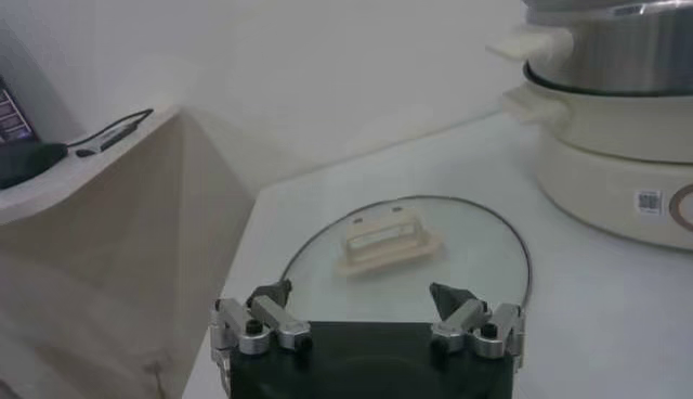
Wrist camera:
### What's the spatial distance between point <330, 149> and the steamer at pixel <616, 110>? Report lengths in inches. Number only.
18.7

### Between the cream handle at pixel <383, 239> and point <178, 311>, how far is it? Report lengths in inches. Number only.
28.3

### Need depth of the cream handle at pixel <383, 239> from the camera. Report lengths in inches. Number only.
15.1

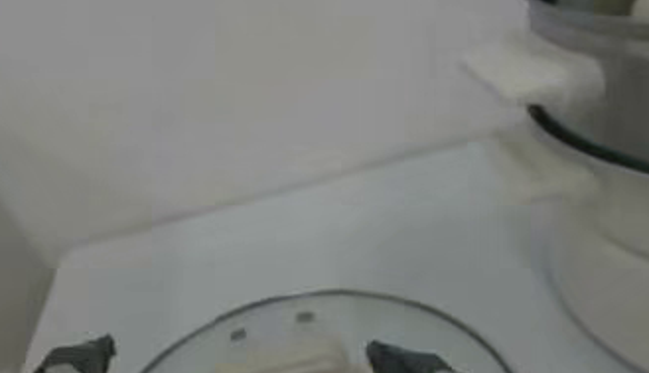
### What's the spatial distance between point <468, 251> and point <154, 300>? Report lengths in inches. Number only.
10.8

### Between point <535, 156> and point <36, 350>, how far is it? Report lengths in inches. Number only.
16.9

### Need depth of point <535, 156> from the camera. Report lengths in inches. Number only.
15.5

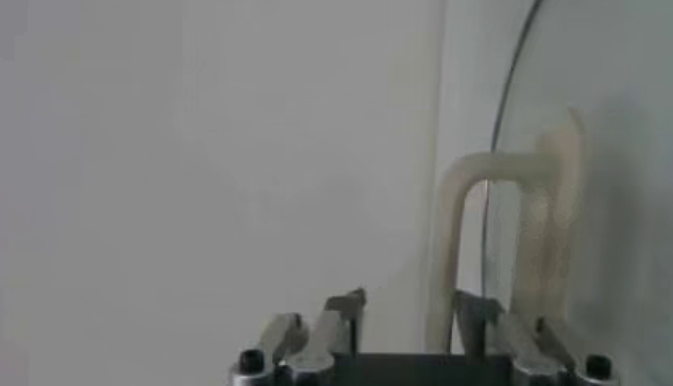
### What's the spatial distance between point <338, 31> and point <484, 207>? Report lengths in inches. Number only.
8.9

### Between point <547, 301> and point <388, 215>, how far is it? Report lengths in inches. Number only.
12.2

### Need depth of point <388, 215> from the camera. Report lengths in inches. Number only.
20.1

